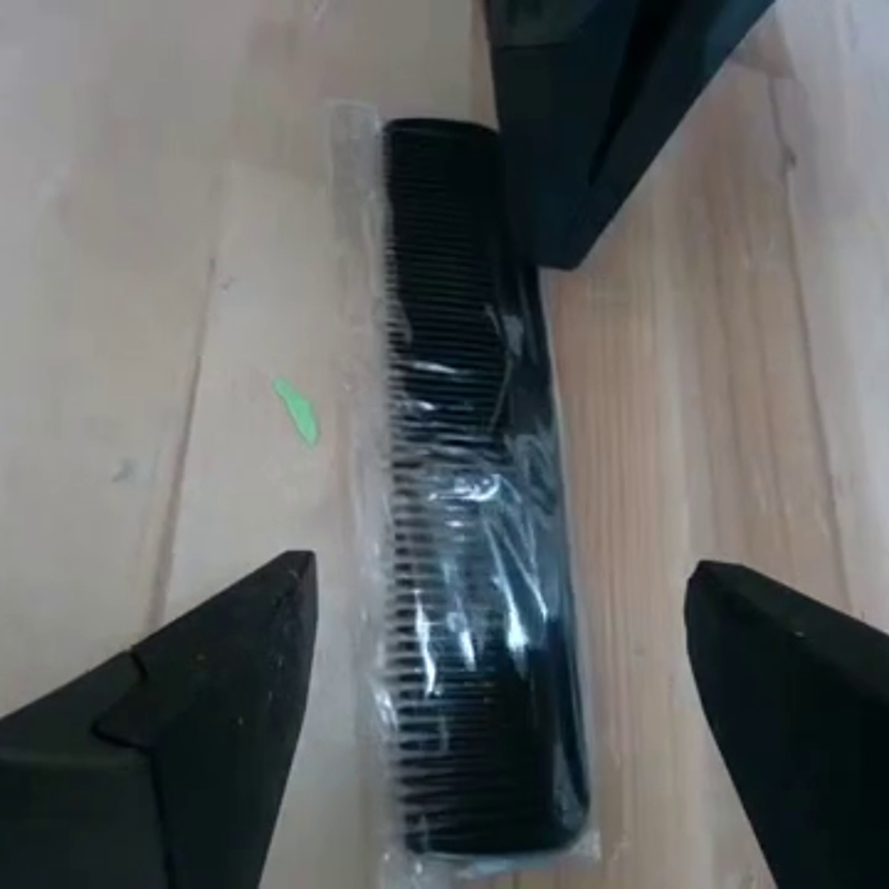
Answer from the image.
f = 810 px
If I'm looking through this camera, how far away is the comb @ column 482, row 665?
[a] 373 mm
[b] 71 mm
[c] 124 mm
[d] 215 mm
Answer:
c
I want to point straight at the comb @ column 482, row 665. In my camera view, up or down?
[a] up
[b] down
Answer:
b
